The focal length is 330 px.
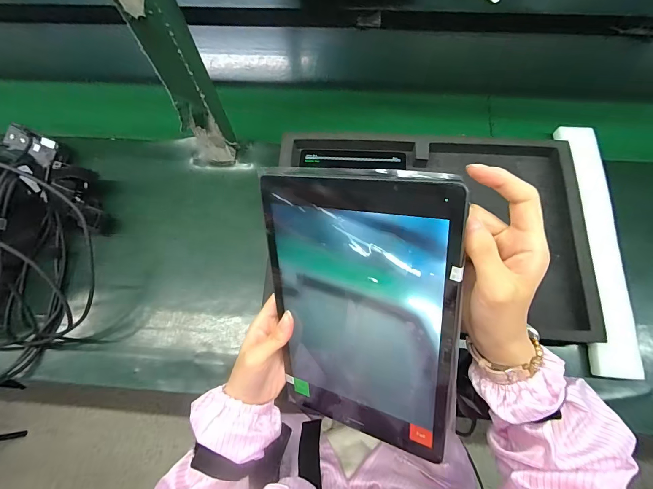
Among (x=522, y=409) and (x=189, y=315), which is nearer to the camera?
(x=522, y=409)

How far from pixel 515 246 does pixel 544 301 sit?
32.5 centimetres

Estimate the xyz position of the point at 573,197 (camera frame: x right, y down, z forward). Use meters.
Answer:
(0.346, -0.066, 0.468)

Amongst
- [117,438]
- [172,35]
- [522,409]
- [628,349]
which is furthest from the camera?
[117,438]

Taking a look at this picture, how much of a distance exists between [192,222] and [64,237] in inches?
7.40

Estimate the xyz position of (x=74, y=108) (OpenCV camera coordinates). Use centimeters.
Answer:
(-58.1, -31.5, 77.1)

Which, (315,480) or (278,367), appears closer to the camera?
(278,367)

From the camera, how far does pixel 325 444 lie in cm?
49.9

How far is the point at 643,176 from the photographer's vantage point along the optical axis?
21.04 inches

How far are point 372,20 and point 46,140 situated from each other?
61.8 centimetres

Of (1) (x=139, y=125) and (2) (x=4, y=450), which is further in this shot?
(2) (x=4, y=450)

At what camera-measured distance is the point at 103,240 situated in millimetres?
502

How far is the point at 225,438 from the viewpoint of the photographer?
0.330m

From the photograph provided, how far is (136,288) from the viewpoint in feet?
1.604

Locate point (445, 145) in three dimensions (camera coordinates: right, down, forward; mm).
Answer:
(180, -150, 507)

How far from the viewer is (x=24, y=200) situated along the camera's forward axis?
0.484m

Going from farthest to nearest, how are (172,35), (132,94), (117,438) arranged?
1. (117,438)
2. (132,94)
3. (172,35)

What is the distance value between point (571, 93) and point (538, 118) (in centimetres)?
30.0

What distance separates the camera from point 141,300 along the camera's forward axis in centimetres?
48.4

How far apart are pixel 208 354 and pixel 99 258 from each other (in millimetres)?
224

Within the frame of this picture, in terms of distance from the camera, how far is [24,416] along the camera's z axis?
3.583 ft

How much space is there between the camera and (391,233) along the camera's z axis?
25.2cm
